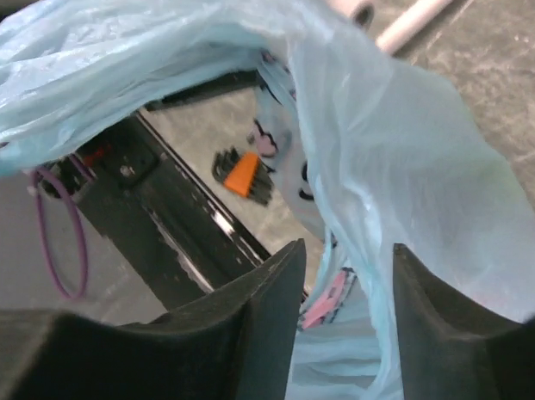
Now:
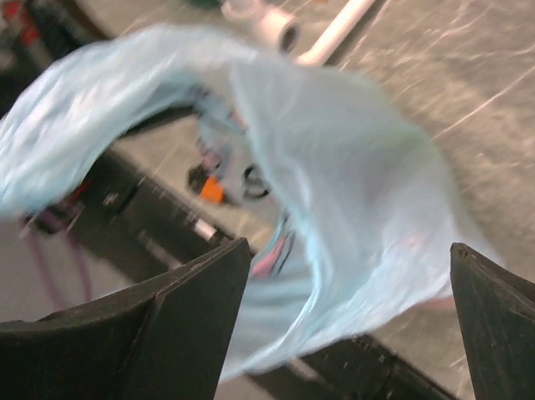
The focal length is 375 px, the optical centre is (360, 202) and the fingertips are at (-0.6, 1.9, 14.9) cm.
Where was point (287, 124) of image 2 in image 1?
[360, 134]
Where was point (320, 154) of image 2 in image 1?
[392, 177]
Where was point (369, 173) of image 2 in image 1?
[447, 209]
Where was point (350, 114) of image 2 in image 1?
[434, 130]
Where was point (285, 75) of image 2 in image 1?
[369, 67]
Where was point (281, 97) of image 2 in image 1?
[359, 96]
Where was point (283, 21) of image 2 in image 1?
out of view
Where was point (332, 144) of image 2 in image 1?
[407, 166]
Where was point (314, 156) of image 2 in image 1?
[386, 178]
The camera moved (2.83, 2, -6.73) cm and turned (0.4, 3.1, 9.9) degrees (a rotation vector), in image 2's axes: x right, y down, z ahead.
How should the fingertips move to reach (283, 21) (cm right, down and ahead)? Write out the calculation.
In image 1: out of view, so can't triangulate
Estimated depth ~ 33.1 cm
Right of the camera ~ -6.9 cm
Down from the camera ~ -16.1 cm
Offset = (right, down, depth) - fingertips = (-6.9, -16.1, 33.1) - (-0.6, 1.9, 14.9) = (-6.3, -18.0, 18.2) cm
If I closed now, would that point be between the fingertips? no
